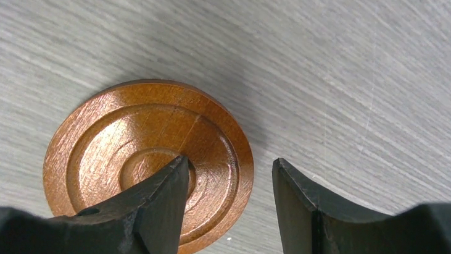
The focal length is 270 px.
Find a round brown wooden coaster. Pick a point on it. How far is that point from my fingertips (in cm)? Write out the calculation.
Where the fingertips would meet: at (229, 161), depth: about 14.9 cm
Round brown wooden coaster: at (152, 120), depth: about 13.5 cm
Forward = object depth - fingertip depth = 13.5 - 14.9 = -1.4 cm
Right of the fingertips: about -3.9 cm
Down from the fingertips: about -2.3 cm
Distance = sqrt(forward^2 + right^2 + down^2) = sqrt((-1.4)^2 + (-3.9)^2 + (-2.3)^2) = 4.7 cm
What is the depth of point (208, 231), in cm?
15.9
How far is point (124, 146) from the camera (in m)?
0.136
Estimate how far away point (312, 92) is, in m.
0.158
